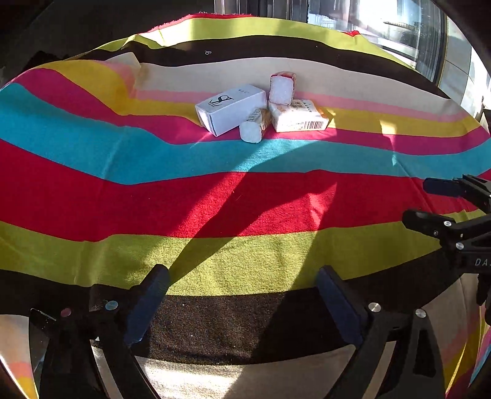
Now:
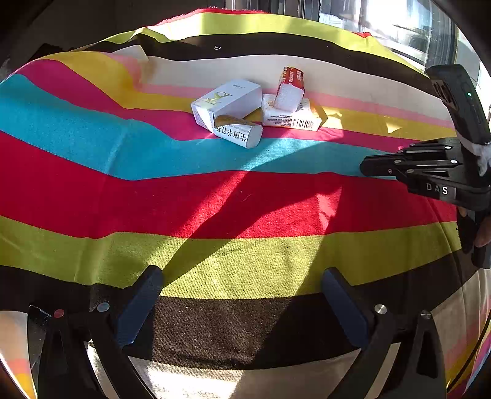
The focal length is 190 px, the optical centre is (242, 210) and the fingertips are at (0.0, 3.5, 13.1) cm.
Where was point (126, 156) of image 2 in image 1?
[122, 162]
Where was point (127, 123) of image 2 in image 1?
[122, 129]
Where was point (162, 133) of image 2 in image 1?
[157, 137]
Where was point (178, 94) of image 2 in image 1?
[171, 99]
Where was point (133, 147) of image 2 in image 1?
[129, 152]
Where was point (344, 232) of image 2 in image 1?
[337, 228]
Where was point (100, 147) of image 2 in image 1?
[97, 153]
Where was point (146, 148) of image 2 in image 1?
[141, 153]
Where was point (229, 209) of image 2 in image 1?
[223, 209]
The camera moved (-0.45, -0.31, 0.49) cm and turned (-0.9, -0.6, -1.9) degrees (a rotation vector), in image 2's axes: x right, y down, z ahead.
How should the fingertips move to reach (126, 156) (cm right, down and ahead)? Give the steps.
In image 1: (122, 162)
Lens distortion: too large to triangulate
Depth by eye ≈ 17.1 cm
Right of the camera ≈ -12.5 cm
Down from the camera ≈ -5.7 cm
From the fingertips = (right, down, depth) - fingertips = (-12.5, -5.7, 17.1) - (0.0, 3.5, 13.1) = (-12.5, -9.2, 4.0) cm
Would the fingertips close on that exact spot? no
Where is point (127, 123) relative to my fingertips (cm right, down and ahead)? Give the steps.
In image 1: (122, 129)
Lens distortion: too large to triangulate
Depth by eye ≈ 16.3 cm
Right of the camera ≈ -12.5 cm
Down from the camera ≈ -9.4 cm
From the fingertips = (right, down, depth) - fingertips = (-12.5, -9.4, 16.3) - (0.0, 3.5, 13.1) = (-12.5, -12.9, 3.2) cm
Would the fingertips close on that exact spot? no
